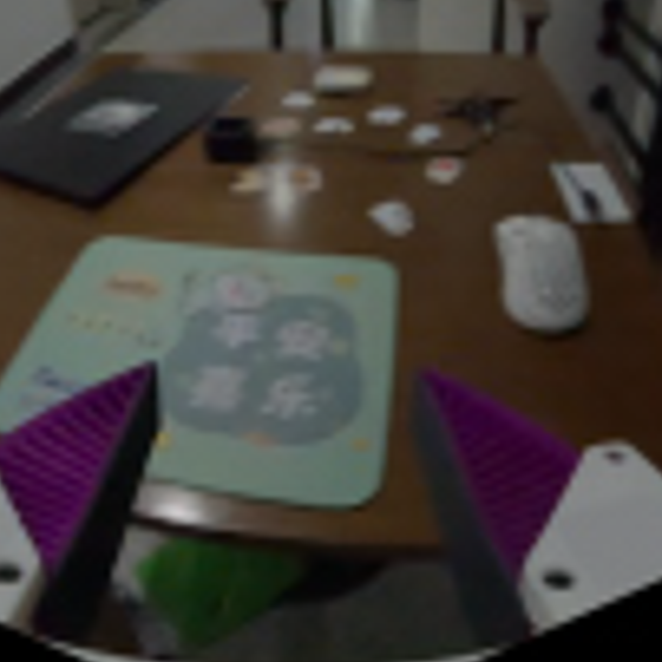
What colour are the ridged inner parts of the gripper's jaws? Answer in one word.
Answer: Purple
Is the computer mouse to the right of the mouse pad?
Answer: Yes, it is.
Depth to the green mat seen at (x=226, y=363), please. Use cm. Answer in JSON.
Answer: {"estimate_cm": 38.6}
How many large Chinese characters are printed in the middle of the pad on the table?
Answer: There are four large characters.
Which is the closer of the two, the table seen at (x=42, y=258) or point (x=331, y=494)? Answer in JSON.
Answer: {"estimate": "point (x=331, y=494)"}
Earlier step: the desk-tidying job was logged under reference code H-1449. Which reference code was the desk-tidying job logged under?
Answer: Reference code H-1449
